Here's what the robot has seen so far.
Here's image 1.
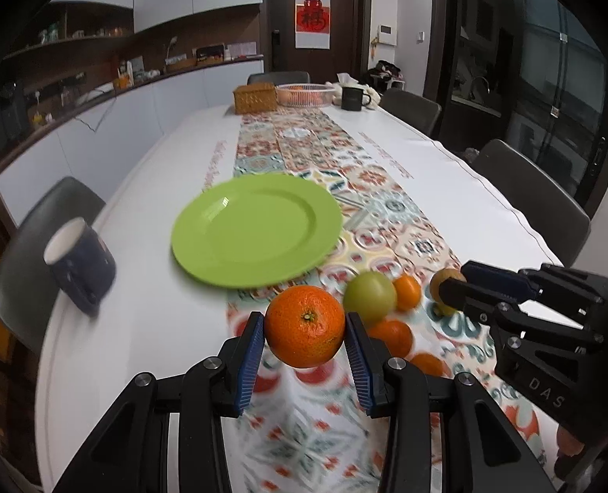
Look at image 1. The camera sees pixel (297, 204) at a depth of 33cm.
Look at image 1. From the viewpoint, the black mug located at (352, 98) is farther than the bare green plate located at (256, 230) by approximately 48cm.
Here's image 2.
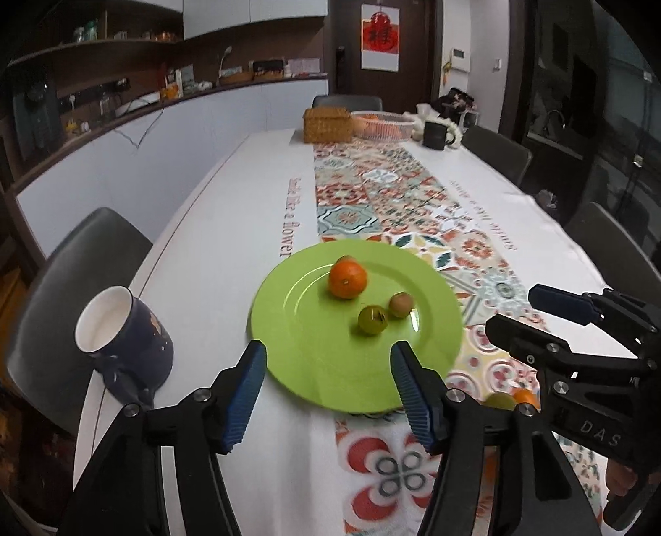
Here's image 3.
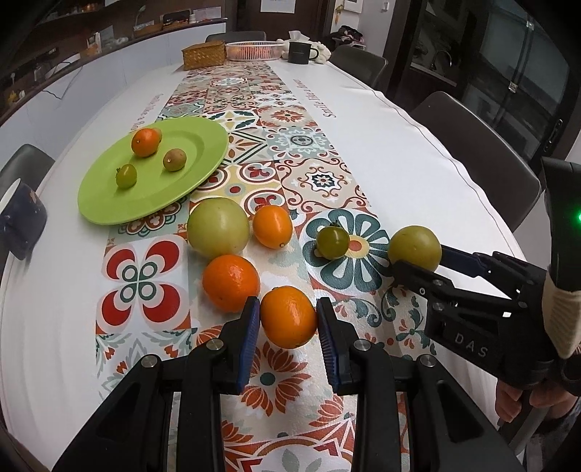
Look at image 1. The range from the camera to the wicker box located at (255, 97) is 74cm.
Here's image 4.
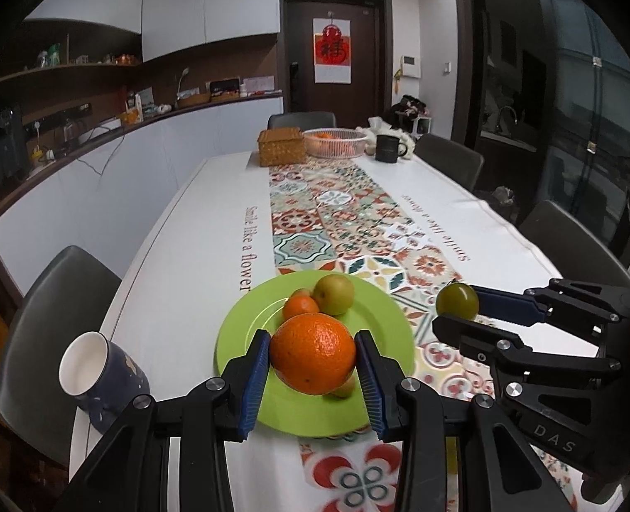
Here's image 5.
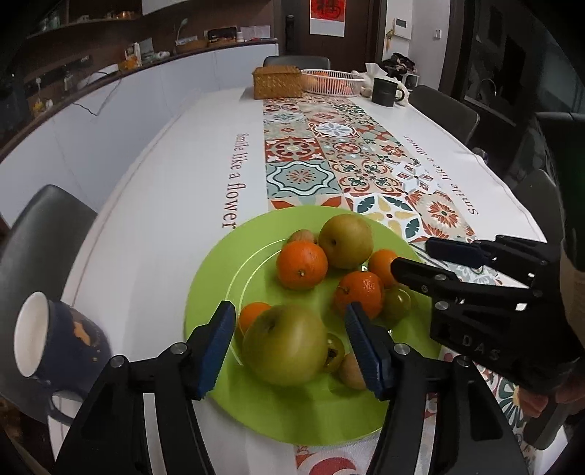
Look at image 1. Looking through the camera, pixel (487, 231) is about 32cm away.
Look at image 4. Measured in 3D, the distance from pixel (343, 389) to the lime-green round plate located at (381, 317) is 11cm.
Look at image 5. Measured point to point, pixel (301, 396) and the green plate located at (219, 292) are 11cm apart.
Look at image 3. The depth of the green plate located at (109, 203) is 19cm.
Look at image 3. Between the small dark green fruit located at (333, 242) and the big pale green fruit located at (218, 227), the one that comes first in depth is the big pale green fruit.
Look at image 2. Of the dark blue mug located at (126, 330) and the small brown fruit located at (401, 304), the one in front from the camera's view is the dark blue mug.
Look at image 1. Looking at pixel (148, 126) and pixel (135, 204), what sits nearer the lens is pixel (135, 204).
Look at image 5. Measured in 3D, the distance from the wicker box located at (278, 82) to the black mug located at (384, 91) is 36cm.
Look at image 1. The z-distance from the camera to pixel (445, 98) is 143cm.
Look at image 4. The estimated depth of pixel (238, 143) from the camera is 169cm.
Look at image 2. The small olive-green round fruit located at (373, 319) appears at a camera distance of 23cm.
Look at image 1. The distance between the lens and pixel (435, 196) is 38cm.
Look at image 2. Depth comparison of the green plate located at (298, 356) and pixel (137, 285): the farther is pixel (137, 285).
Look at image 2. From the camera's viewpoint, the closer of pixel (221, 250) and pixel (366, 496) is pixel (366, 496).
